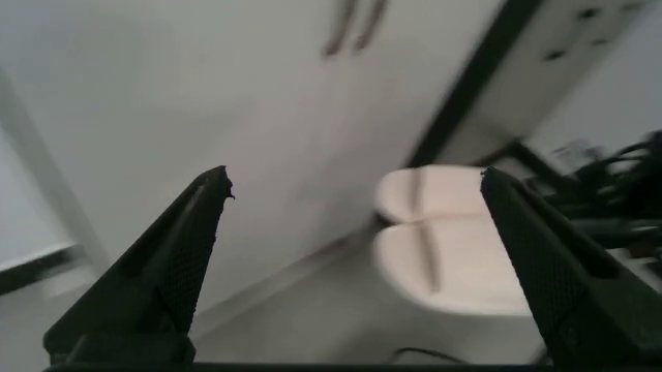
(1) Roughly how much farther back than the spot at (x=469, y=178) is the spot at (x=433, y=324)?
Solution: approx. 13.7 inches
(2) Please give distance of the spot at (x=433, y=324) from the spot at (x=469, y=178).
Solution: approx. 19.5 inches
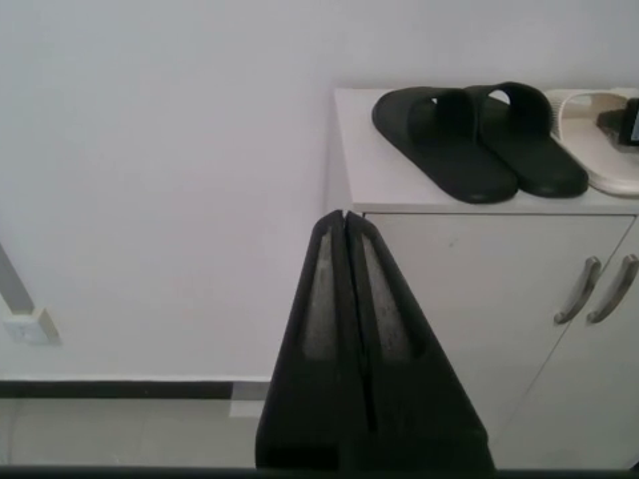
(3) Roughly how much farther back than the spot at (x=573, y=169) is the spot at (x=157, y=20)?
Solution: approx. 4.0 inches
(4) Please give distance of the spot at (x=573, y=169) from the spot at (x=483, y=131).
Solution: approx. 2.9 inches
